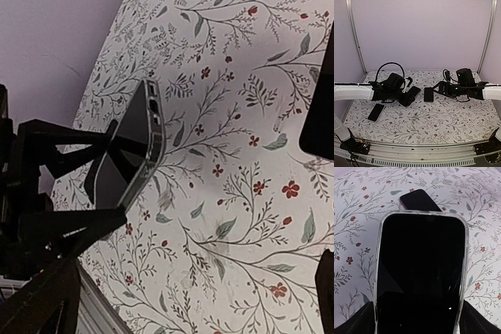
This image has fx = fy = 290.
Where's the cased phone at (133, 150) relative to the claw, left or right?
left
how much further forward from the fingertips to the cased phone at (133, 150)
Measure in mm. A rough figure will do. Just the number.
115
